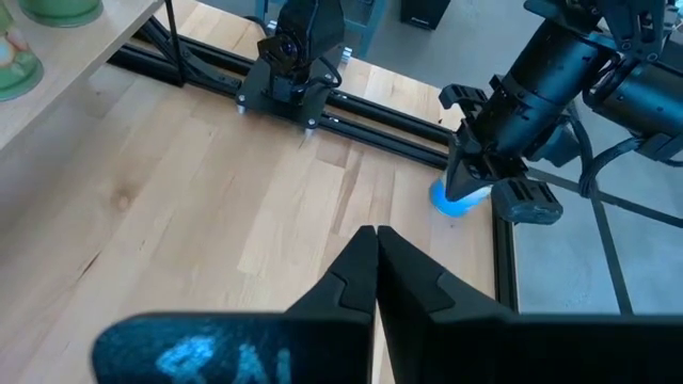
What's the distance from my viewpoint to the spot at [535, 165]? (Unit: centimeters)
191.5 centimeters.
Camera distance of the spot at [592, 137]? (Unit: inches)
87.3 inches.
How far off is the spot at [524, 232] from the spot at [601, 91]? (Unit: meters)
1.560 meters.
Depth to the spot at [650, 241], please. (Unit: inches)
71.9 inches.
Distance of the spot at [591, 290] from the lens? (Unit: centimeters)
155.3 centimeters.
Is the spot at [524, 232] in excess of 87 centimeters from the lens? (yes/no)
Yes.
